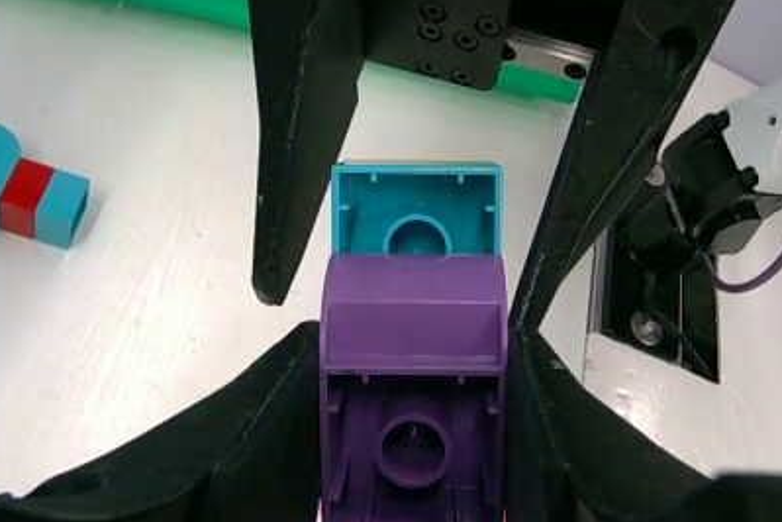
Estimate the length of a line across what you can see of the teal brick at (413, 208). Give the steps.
True span ≈ 3.1 cm
Endpoints: (332, 208), (500, 208)
Span in pixels = 500 - 332 = 168 px
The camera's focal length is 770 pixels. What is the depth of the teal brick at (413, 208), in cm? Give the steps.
Distance = focal length · true span / span in pixels = 770 · 3.1 / 168 = 14.2 cm
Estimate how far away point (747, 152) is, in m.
0.513
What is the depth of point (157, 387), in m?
0.428
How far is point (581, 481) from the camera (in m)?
0.075
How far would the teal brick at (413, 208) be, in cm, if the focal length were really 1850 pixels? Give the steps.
Distance = focal length · true span / span in pixels = 1850 · 3.1 / 168 = 34.1 cm
